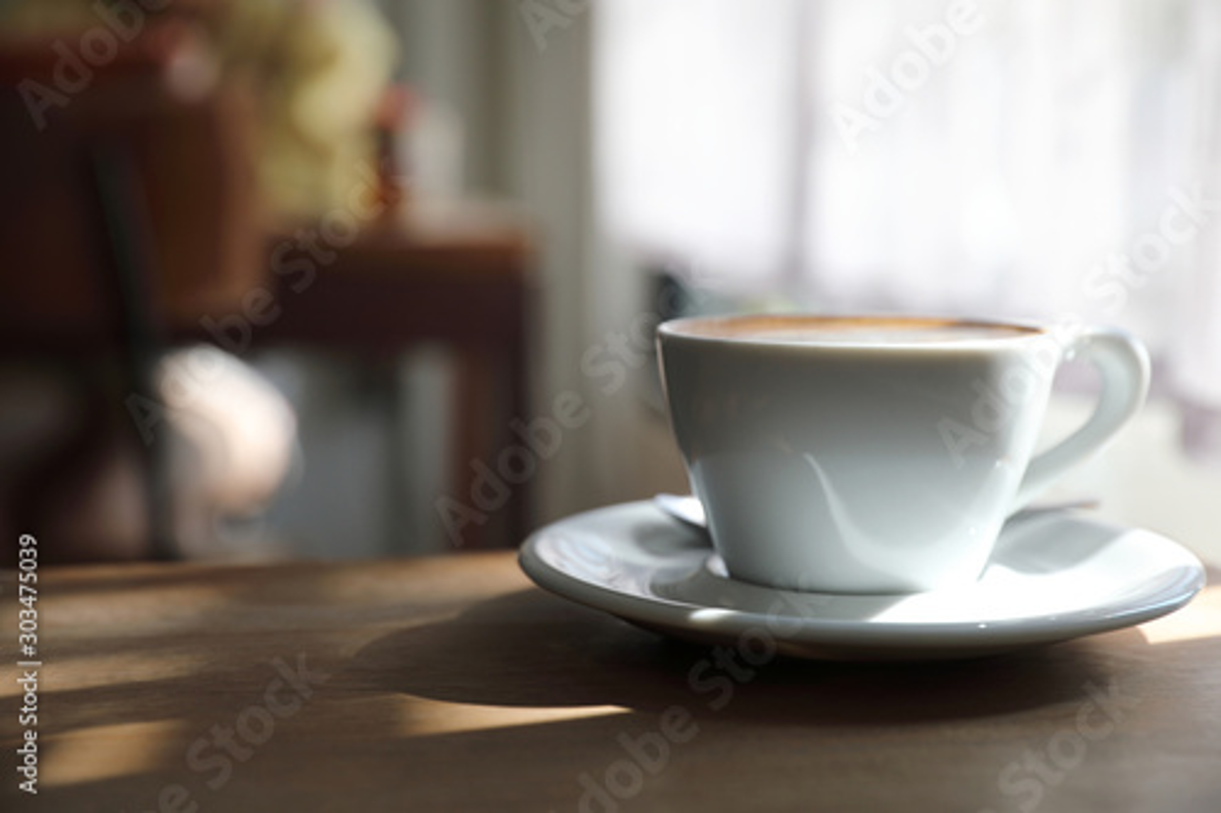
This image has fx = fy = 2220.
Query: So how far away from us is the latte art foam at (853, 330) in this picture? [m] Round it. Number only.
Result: 0.56
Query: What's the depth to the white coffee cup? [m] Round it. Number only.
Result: 0.48
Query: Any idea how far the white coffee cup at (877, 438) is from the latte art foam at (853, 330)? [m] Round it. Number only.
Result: 0.08
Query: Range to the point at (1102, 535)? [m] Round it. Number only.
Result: 0.53
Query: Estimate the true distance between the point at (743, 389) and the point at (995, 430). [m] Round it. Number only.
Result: 0.06
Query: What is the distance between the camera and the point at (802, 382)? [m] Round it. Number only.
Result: 0.48
